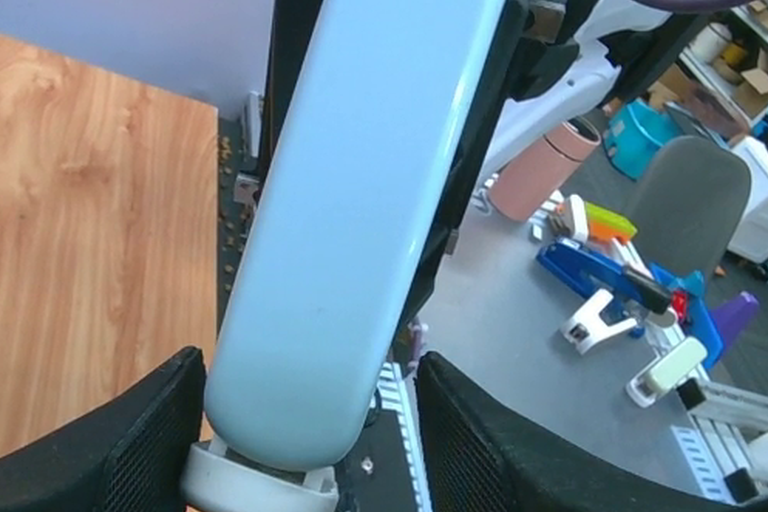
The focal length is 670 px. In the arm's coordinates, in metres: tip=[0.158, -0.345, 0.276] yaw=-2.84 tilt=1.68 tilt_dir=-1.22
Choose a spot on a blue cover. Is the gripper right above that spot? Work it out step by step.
Blue cover: at (308, 370)
Going straight down, the gripper lands at: (308, 358)
Offset right in the picture ≈ -0.011 m
Offset up in the picture ≈ -0.027 m
Picture right, in the arm's axes = (cos(yaw), sin(yaw)) = (cos(-2.84), sin(-2.84)) = (-0.955, -0.297)
Picture up, in the arm's axes = (-sin(yaw), cos(yaw)) = (0.297, -0.955)
Move = offset right × picture right + offset up × picture up = -0.011 × (-0.955, -0.297) + (-0.027) × (0.297, -0.955) = (0.002, 0.029) m
Target = tip + move = (0.158, -0.345) + (0.002, 0.029) = (0.160, -0.316) m
Length of the move = √(0.002² + 0.029²) = 0.029 m
Lined up (within 0.02 m)? 0.029 ≥ 0.02, so no
